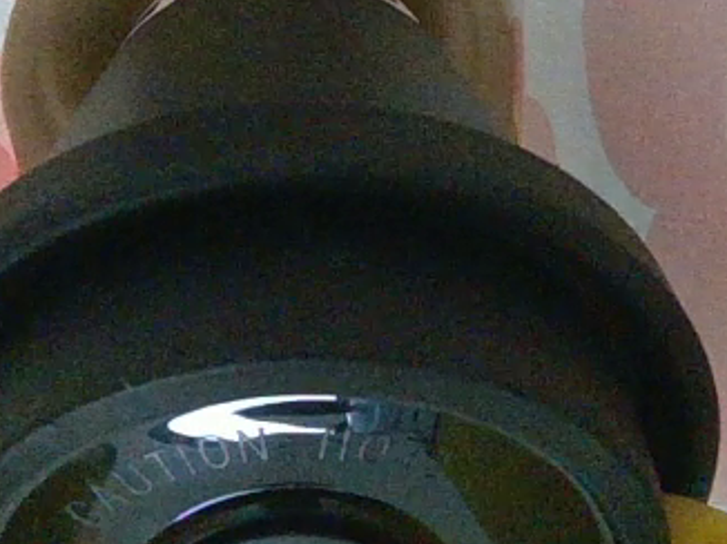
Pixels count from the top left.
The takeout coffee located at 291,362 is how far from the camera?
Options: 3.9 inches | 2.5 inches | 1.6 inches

2.5 inches

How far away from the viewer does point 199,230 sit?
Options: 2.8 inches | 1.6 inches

2.8 inches

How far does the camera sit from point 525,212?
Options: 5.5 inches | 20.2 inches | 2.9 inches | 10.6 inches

2.9 inches

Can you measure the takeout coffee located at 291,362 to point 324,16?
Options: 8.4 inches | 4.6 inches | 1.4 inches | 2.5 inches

2.5 inches

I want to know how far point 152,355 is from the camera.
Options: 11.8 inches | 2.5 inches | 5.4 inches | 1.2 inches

2.5 inches

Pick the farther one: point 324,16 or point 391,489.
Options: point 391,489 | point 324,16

point 324,16

